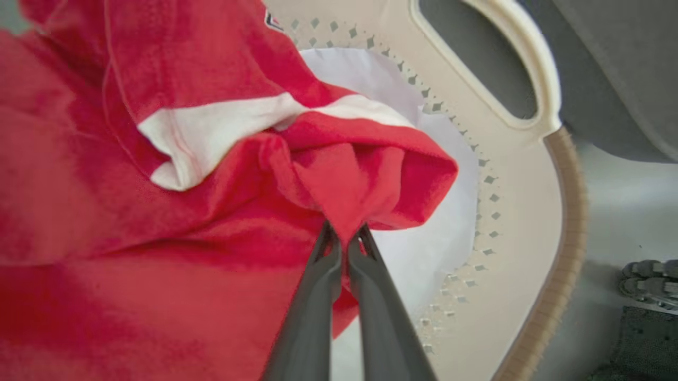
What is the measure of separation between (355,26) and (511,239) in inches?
6.67

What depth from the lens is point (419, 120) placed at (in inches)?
7.53

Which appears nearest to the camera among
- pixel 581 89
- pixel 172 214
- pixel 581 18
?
pixel 172 214

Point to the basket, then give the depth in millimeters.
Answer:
(524,221), 156 millimeters

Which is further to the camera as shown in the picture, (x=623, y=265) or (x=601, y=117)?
(x=623, y=265)

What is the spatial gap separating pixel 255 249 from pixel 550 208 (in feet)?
0.540

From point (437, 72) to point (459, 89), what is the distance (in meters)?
0.017

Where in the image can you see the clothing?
[159, 212]

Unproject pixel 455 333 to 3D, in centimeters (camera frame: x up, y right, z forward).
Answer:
(-7.8, 6.8, 15.0)

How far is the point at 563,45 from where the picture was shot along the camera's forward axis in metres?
0.234

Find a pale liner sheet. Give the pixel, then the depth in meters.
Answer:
(424, 254), 0.194 meters

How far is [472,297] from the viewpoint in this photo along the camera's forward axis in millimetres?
160

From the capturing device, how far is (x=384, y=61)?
176 millimetres

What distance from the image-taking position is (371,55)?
7.04 inches

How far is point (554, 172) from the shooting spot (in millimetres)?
140

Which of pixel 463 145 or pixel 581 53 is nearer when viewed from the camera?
pixel 463 145

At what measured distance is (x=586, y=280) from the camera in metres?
0.326

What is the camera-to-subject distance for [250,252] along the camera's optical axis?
0.134 meters

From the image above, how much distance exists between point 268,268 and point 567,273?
148 mm

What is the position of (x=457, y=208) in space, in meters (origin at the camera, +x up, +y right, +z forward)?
(-0.005, 0.091, 0.199)
